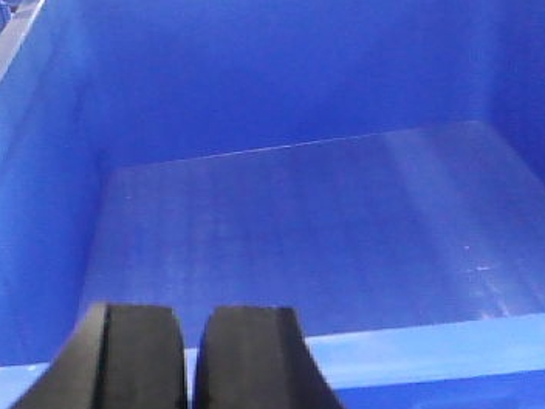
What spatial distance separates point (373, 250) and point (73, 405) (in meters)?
0.394

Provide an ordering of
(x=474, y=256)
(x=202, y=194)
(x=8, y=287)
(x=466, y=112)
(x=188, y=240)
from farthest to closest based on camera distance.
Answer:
(x=466, y=112)
(x=202, y=194)
(x=188, y=240)
(x=474, y=256)
(x=8, y=287)

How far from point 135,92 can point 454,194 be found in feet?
0.773

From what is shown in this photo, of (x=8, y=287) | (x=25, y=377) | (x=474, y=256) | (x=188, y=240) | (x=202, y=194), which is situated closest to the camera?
(x=25, y=377)

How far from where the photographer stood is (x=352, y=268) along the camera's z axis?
1.508 ft

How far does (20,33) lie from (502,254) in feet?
0.975

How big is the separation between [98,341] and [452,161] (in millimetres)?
474

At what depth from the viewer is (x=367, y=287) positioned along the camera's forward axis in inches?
17.46

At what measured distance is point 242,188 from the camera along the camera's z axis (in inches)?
21.82

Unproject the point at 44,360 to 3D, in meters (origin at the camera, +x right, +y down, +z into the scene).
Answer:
(-0.113, 0.078, 0.370)

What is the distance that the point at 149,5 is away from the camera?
1.744 feet

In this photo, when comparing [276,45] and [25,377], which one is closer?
[25,377]

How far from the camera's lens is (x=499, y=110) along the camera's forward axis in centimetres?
56.7

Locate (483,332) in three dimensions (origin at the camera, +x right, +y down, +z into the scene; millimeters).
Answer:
(44, 27, 172)

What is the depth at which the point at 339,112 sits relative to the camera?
588 mm

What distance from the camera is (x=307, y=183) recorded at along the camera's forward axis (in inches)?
21.69

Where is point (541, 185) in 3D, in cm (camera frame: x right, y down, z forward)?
(16.7, -1.3, 51.2)

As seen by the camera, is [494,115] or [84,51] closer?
[84,51]

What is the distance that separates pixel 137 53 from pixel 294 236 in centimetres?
18.0

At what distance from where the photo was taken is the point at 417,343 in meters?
0.170

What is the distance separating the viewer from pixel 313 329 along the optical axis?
0.420 meters

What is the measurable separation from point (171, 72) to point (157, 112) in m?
0.034

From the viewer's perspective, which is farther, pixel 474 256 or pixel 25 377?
pixel 474 256
